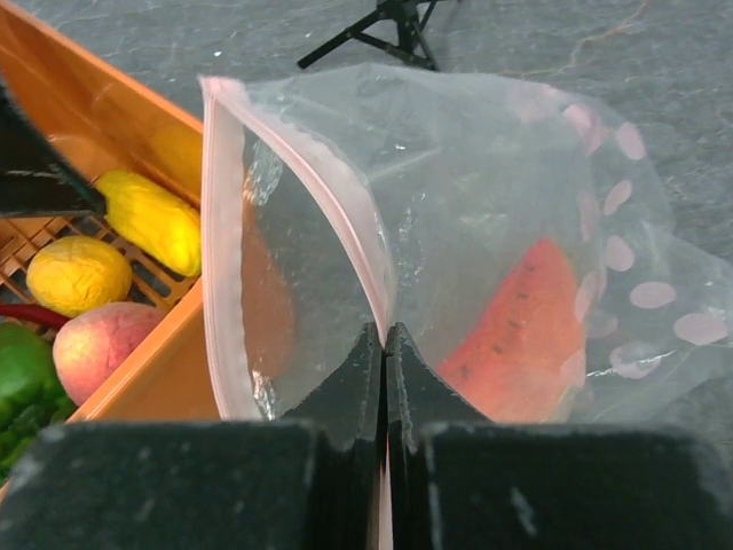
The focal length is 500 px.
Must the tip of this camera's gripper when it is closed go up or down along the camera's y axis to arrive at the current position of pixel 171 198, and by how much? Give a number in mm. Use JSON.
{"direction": "up", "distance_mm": 73}

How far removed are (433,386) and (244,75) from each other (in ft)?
1.608

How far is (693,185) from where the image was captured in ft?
1.246

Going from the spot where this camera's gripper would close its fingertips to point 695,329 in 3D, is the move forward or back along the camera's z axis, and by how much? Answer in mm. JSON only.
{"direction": "forward", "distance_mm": 161}

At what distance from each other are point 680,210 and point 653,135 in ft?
0.246

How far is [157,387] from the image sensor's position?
0.211m

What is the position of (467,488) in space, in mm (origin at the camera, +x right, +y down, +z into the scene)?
(6, 13, 31)

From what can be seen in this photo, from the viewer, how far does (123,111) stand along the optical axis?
32.1cm

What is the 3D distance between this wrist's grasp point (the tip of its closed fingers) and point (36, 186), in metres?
0.246

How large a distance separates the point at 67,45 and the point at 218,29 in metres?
0.288

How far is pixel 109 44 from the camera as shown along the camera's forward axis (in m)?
0.563

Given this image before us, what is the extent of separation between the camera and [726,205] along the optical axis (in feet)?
1.206

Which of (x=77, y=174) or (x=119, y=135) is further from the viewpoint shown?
(x=119, y=135)

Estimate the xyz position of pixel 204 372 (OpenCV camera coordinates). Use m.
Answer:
(-0.075, 0.046, 0.235)

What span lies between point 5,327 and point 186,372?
0.188 metres

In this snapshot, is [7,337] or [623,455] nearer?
[623,455]

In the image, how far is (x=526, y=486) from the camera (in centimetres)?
3.1

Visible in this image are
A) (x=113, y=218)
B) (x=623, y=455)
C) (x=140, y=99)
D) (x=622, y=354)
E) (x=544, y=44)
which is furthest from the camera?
(x=544, y=44)

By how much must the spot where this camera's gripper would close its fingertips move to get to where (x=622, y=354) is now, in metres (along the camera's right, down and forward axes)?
(0.154, 0.032, 0.150)

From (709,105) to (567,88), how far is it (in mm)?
120

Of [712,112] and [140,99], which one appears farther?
[712,112]

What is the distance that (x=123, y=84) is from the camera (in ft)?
0.895

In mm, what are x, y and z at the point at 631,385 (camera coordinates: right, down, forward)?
(168, 70, 303)

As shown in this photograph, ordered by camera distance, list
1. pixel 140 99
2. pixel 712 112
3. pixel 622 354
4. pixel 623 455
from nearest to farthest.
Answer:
pixel 623 455 < pixel 140 99 < pixel 622 354 < pixel 712 112

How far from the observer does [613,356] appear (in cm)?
29.8

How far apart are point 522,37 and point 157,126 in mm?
363

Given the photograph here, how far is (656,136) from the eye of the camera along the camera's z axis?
1.327ft
